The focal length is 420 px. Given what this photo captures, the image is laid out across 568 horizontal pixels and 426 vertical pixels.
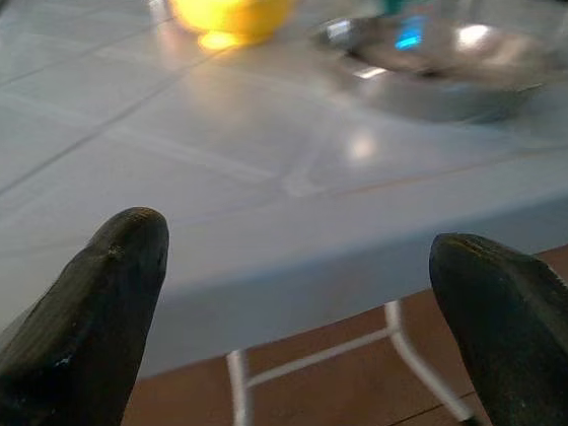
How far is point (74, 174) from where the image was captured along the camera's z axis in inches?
7.36

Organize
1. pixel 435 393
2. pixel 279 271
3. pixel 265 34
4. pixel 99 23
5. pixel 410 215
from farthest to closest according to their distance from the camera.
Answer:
pixel 435 393 → pixel 99 23 → pixel 265 34 → pixel 410 215 → pixel 279 271

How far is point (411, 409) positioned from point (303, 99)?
31.10 inches

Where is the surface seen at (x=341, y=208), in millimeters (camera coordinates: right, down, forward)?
(24, -2, 174)

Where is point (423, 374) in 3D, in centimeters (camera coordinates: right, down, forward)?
(27.8, 32.3, 82.3)

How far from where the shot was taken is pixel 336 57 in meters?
0.25

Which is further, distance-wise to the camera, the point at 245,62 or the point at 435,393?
the point at 435,393

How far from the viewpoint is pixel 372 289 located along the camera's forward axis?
0.539 ft

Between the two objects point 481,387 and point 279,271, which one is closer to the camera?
point 481,387

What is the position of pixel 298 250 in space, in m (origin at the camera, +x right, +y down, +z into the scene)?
(0.005, 0.014, 0.153)

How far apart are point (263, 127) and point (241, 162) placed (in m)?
0.04

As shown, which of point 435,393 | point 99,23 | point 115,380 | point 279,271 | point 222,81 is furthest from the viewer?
point 435,393

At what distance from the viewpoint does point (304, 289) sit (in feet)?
0.49

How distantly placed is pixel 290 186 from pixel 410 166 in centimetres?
6.3

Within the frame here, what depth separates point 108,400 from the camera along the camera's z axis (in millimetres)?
67

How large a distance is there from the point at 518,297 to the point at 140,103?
0.24 m

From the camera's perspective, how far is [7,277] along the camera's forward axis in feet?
0.45

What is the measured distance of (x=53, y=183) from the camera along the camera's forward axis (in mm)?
181

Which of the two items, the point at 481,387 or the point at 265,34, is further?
the point at 265,34

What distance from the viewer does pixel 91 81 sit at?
11.10 inches

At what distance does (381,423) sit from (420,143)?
762mm

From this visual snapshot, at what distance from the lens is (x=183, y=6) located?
1.118ft

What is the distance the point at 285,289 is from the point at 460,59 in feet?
0.86
